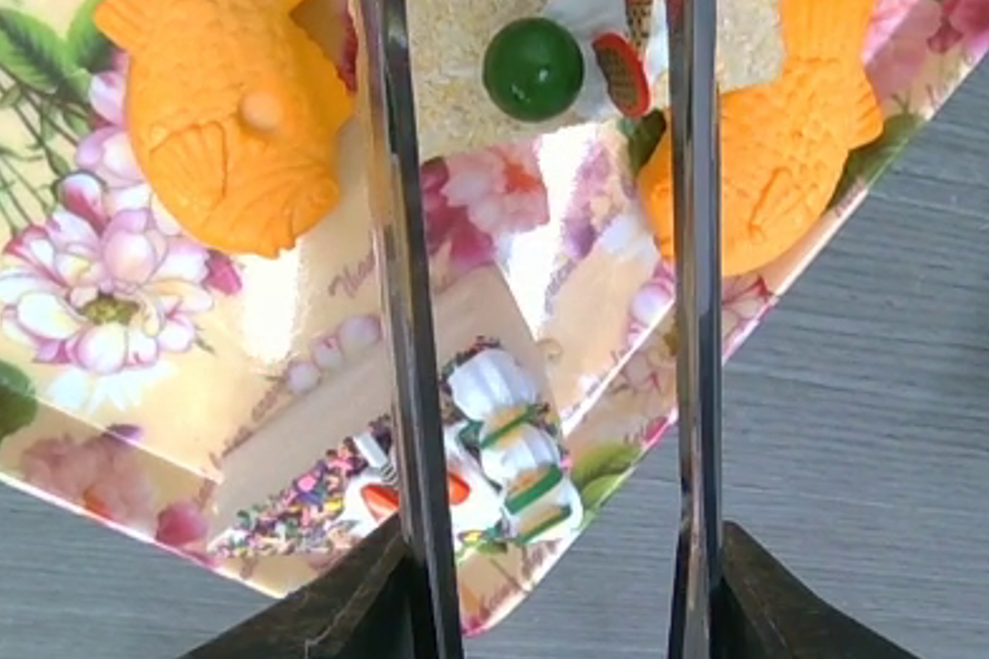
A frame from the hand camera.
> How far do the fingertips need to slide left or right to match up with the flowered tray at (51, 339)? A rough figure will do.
Left: 4 in.
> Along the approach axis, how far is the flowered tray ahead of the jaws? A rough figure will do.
About 2 in.
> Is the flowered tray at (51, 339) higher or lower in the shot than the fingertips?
Higher.
